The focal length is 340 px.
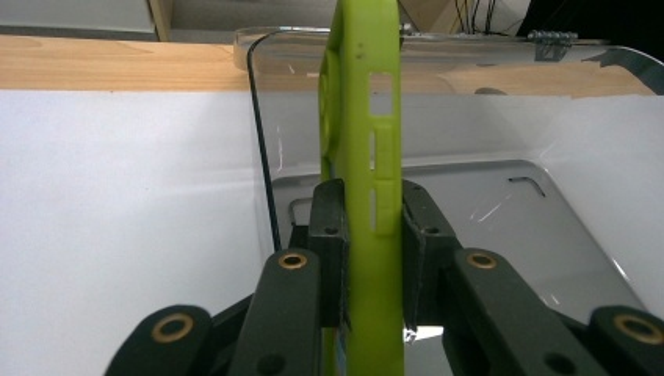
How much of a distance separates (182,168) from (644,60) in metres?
0.282

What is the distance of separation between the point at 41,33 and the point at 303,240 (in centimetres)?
153.2

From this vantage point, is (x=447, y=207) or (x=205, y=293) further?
(x=447, y=207)

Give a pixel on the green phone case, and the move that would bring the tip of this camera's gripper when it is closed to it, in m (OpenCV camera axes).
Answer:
(364,157), offset (-0.001, -0.015, -0.025)

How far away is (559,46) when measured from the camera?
18.9 centimetres

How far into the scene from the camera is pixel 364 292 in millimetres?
87

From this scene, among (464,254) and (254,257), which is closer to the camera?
(464,254)

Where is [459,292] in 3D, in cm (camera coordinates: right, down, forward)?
(2.5, 2.1, 6.8)

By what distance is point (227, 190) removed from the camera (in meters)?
0.208

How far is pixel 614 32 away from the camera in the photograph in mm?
1148

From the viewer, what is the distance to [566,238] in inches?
9.01

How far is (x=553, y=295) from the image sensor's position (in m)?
0.202

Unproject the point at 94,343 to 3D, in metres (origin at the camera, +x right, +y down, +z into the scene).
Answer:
(-0.106, 0.069, 0.149)

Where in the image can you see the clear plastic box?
(501, 141)

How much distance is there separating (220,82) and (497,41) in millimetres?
214

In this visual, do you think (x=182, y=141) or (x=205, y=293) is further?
(x=182, y=141)

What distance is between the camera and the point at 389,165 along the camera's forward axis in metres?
0.089

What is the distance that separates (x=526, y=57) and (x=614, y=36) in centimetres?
137.2

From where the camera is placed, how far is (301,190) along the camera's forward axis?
8.53 inches
